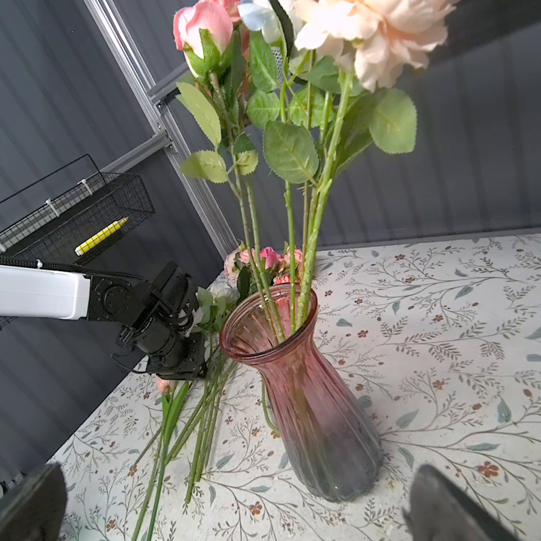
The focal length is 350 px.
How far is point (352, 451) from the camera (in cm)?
35.4
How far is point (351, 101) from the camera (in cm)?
22.3
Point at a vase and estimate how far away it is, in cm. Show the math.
Pixel: (326, 429)
Edge pixels: (256, 293), (347, 498)
Apparent span = √((347 - 256)² + (498 - 293)²) = 224 px
Real span ≈ 22.1 cm
Depth = focal length × real span / apparent span = 350 × 22.1 / 224 = 34.5 cm
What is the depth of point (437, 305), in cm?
53.2
